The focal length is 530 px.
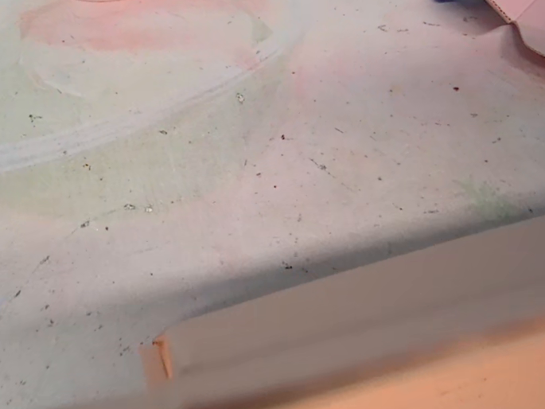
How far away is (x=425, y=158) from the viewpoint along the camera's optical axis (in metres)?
0.27

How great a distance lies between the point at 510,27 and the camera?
34.6 cm

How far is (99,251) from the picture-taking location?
0.749 feet

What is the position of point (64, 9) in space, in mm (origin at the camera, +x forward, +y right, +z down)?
(343, -143, -123)

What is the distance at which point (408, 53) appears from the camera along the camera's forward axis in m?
0.33

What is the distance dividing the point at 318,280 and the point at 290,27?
0.18 m

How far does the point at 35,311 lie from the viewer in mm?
209

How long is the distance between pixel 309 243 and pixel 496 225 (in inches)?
3.24

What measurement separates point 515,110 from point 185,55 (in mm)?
185

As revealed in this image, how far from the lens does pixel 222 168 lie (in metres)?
0.26

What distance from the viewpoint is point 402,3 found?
1.175 ft

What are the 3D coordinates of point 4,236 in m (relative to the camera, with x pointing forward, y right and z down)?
(0.230, -0.122, 0.014)

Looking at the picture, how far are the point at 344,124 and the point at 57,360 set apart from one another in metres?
0.17

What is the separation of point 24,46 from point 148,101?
0.327 feet

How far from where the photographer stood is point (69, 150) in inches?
10.39

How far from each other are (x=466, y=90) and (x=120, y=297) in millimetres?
213

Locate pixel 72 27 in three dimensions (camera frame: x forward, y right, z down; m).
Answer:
(0.329, -0.132, -0.107)

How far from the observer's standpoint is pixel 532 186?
264 millimetres
